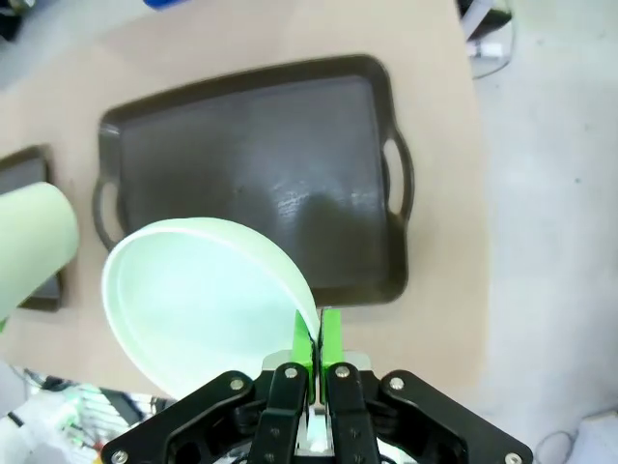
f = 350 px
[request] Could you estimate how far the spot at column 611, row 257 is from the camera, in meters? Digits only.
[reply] 1.181
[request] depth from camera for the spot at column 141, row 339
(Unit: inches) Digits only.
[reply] 6.9
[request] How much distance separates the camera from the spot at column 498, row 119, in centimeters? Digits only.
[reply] 119.6
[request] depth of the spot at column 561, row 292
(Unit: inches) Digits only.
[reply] 49.1
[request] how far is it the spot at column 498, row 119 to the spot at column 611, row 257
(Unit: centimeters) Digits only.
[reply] 84.7
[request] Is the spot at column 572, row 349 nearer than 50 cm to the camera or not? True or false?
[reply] False.
